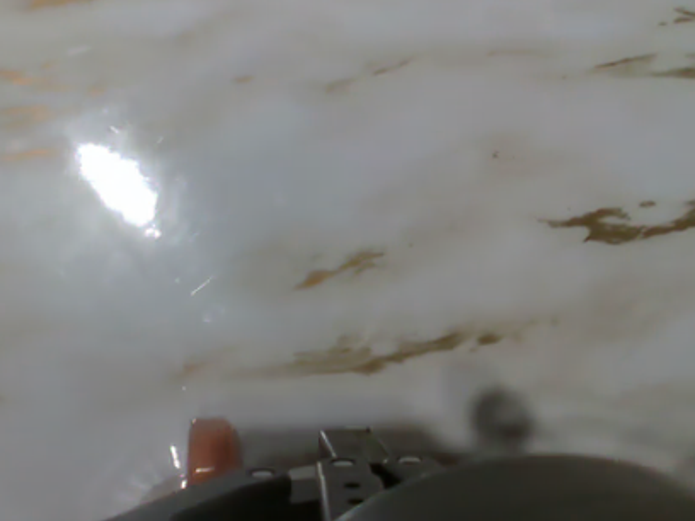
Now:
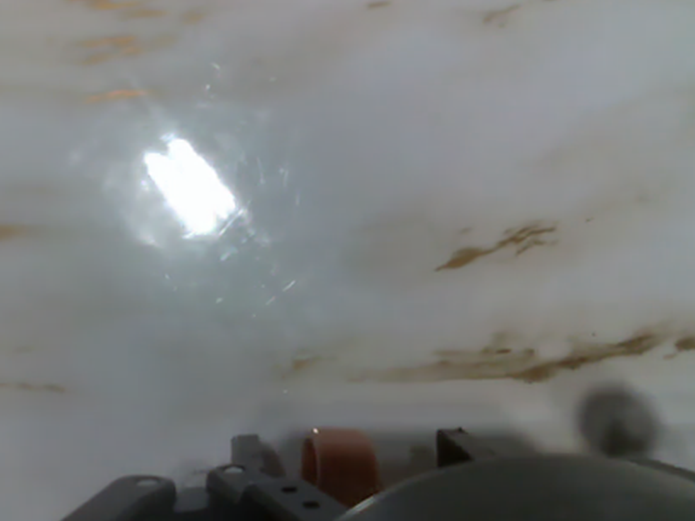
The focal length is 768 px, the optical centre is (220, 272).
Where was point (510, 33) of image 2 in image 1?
[347, 99]
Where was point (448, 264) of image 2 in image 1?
[305, 283]
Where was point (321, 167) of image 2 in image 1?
[202, 209]
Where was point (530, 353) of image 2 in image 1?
[366, 351]
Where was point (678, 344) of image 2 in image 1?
[480, 340]
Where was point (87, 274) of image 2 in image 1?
[14, 302]
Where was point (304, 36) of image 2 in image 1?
[185, 104]
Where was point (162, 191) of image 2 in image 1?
[74, 232]
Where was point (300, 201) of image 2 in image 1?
[187, 237]
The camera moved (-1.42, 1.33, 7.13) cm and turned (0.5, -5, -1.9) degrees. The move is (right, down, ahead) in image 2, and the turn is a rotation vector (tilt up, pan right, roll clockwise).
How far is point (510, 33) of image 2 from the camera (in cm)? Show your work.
Same point in image 1: (347, 99)
Lens distortion: small
Without the rotation = (347, 99) rotated by (-0.5, 5, 1.9) degrees = (422, 108)
Parallax in x = 422 − 510 = -88 px
Pixels from centre = 422 − 220 = 202 px
Depth = (focal length × move right − pixels from centre × move ahead) ÷ parallax = (768 × (-1.42) − 202 × 7.13) ÷ (-88) = (-1090.56 − 1440.26) ÷ (-88) = -2530.82 ÷ (-88) = 28.8 cm
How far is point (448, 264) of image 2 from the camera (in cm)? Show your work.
Same point in image 1: (305, 283)
Lens distortion: small
Without the rotation = (305, 283) rotated by (-0.5, 5, 1.9) degrees = (373, 294)
Parallax in x = 373 − 448 = -75 px
Pixels from centre = 373 − 220 = 153 px
Depth = (focal length × move right − pixels from centre × move ahead) ÷ parallax = (768 × (-1.42) − 153 × 7.13) ÷ (-75) = (-1090.56 − 1090.89) ÷ (-75) = -2181.45 ÷ (-75) = 29.1 cm
